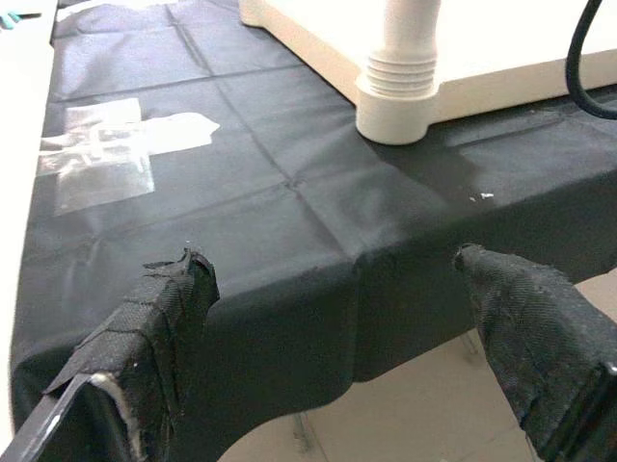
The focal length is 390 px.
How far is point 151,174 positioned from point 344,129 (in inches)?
5.93

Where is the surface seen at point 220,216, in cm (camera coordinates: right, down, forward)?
(-5.4, -1.2, 23.8)

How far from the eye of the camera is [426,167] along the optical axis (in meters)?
0.274

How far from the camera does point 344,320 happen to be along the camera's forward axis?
22.4cm

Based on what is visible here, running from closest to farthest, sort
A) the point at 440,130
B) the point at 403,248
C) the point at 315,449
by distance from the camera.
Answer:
the point at 403,248, the point at 440,130, the point at 315,449

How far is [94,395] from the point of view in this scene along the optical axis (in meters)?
0.058

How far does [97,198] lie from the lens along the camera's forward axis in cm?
25.2

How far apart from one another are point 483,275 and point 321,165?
0.200 meters

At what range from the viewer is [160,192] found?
25.6 centimetres

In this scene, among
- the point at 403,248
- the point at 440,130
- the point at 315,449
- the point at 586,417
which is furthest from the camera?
the point at 315,449

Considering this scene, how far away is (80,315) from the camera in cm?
18.8

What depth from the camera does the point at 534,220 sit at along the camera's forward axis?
25.4cm

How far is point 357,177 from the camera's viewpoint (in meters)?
0.266

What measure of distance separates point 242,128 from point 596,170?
25.9 centimetres

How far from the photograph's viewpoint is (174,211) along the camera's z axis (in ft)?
0.796

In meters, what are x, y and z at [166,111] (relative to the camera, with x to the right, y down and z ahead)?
(-0.123, -0.108, 0.337)

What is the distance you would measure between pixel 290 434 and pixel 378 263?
678 mm

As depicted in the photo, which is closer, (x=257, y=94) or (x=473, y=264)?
(x=473, y=264)

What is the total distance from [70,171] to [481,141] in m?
0.302

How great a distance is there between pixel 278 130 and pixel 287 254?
13.7 cm

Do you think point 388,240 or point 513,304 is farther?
point 388,240

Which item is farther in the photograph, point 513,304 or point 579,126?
point 579,126

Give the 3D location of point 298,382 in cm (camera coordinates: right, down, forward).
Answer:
(-0.7, 8.8, 23.6)
